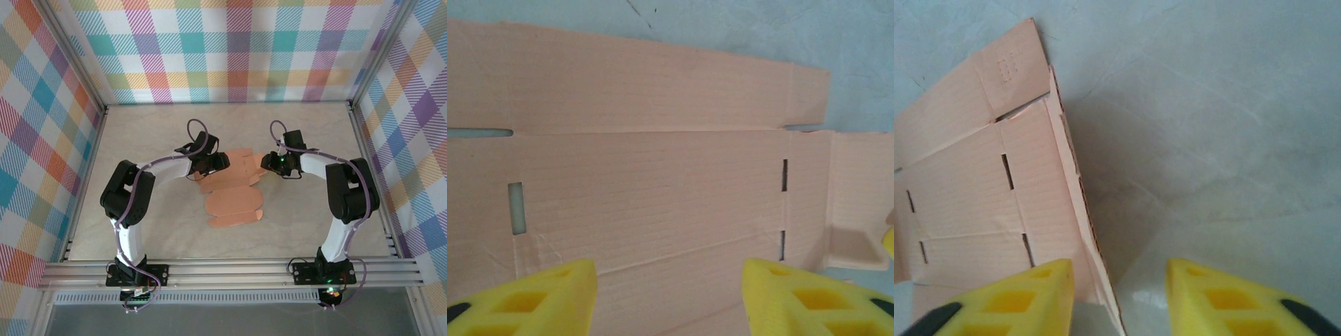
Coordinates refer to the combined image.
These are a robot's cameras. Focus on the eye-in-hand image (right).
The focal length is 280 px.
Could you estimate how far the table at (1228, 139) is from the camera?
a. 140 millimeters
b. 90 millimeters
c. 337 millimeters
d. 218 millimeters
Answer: b
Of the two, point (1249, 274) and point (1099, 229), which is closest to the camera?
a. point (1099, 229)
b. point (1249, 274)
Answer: b
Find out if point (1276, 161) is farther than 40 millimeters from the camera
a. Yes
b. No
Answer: a
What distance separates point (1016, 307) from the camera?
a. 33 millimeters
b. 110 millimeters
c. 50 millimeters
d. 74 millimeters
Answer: d
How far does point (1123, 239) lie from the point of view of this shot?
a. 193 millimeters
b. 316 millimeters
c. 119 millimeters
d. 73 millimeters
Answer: c
